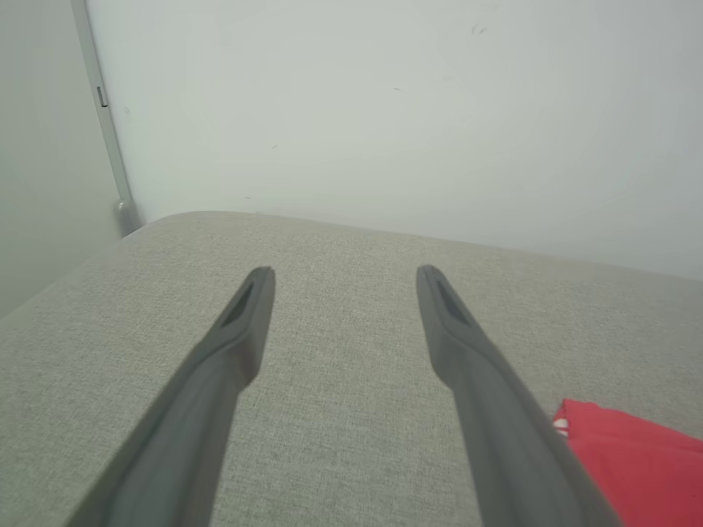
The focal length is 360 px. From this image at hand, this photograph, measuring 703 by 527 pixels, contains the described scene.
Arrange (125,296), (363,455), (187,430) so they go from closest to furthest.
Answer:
1. (187,430)
2. (363,455)
3. (125,296)

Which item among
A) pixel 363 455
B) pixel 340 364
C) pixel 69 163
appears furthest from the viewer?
pixel 69 163

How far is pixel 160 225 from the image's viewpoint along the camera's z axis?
18.85 inches

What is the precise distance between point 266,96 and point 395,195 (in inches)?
11.36

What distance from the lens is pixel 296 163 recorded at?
676mm

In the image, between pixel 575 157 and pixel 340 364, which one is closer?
pixel 340 364

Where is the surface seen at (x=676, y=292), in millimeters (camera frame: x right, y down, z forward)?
(369, 33, 389)

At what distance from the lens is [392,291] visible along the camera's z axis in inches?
13.87

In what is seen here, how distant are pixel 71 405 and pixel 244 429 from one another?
4.55 inches

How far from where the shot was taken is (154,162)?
2.475 ft

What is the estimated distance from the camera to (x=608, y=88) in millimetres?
501

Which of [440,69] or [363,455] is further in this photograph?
[440,69]

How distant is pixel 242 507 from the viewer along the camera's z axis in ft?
0.61

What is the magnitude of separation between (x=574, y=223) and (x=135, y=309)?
65.9 centimetres

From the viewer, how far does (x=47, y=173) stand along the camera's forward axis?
609 mm

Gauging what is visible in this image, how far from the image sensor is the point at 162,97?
672mm

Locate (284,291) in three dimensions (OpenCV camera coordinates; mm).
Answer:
(-64, 26, 340)

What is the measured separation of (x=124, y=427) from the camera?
219 millimetres

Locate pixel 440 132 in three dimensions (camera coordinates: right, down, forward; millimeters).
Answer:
(147, -218, 585)

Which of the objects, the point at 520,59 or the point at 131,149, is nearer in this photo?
the point at 520,59

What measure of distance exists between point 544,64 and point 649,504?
0.55m

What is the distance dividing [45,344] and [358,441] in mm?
252

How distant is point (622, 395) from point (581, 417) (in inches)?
2.36
